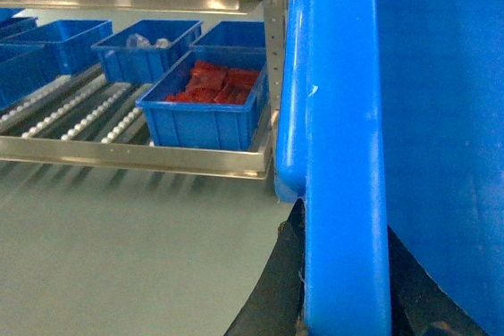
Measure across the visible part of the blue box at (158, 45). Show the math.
Physical size ≈ 53.5 cm
Edges: (105, 73), (201, 23)
Size in pixels = sqrt((201 - 105)^2 + (73 - 23)^2) = 108 px
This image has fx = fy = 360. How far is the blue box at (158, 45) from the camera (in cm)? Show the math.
Depth = focal length * physical size / size in pixels = 360 * 53.5 / 108 = 178.3 cm
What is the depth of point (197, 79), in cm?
149.5
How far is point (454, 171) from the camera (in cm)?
23.1
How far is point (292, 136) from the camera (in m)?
0.076
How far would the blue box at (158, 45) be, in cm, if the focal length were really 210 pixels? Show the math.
Depth = focal length * physical size / size in pixels = 210 * 53.5 / 108 = 104.0 cm
